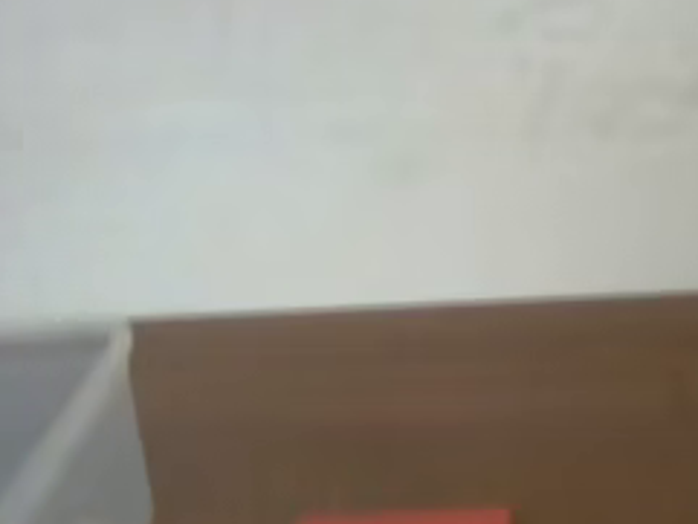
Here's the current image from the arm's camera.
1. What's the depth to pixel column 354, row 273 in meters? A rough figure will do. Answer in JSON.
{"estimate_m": 0.66}
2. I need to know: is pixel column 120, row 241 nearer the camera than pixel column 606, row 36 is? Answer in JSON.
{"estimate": false}
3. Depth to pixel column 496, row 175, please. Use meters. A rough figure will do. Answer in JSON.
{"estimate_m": 0.61}
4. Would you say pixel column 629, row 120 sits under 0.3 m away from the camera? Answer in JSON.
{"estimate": false}
